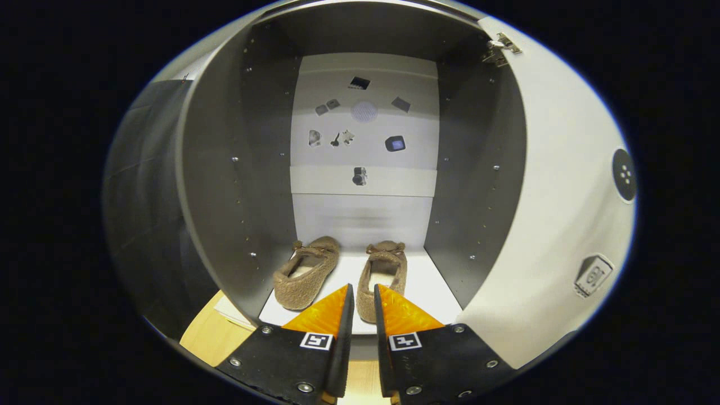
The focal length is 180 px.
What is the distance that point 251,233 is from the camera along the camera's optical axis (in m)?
0.25

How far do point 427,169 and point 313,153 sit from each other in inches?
10.67

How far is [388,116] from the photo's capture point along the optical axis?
0.38 metres

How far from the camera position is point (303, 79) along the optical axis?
33.0 centimetres

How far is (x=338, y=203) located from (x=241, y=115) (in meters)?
0.31

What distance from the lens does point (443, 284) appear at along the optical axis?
32.3cm

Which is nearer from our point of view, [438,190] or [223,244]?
[223,244]

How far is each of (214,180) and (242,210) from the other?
76mm

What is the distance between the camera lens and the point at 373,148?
0.40 meters

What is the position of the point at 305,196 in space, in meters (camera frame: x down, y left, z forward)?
(-0.036, 0.141, 0.424)

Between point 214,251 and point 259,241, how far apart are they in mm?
113

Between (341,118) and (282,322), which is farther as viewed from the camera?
(341,118)

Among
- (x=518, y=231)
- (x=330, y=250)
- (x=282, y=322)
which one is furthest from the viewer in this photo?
(x=330, y=250)

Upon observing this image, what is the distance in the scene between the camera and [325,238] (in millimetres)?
416

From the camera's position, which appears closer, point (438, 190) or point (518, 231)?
point (518, 231)

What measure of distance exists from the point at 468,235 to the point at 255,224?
0.35 metres

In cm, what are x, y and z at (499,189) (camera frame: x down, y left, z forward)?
(-3.1, -17.8, 19.6)

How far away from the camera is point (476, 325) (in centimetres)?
17.5

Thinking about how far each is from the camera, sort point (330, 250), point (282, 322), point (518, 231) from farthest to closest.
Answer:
point (330, 250), point (282, 322), point (518, 231)

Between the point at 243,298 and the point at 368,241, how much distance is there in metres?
0.34

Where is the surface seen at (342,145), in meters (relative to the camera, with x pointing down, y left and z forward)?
(-0.167, 0.050, 0.395)

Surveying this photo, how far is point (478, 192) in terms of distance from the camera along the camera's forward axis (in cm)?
24.6

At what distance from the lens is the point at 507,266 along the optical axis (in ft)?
0.52
